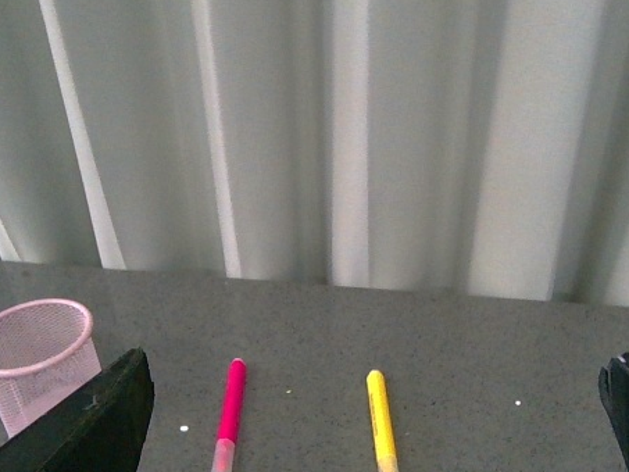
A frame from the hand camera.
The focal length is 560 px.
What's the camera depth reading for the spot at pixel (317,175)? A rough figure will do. Estimated at 63 centimeters.
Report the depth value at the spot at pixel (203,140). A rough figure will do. The depth is 64 centimeters.
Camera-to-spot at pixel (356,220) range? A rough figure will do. 62 centimeters, roughly.
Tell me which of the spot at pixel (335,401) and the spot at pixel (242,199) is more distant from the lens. The spot at pixel (242,199) is the more distant one.
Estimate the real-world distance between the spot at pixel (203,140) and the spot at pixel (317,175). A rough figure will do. ~14 centimeters
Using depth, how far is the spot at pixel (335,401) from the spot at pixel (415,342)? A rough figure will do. Approximately 12 centimeters.
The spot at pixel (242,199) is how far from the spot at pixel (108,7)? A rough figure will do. Around 23 centimeters, point to point.
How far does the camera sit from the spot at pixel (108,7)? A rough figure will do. 56 centimeters from the camera.
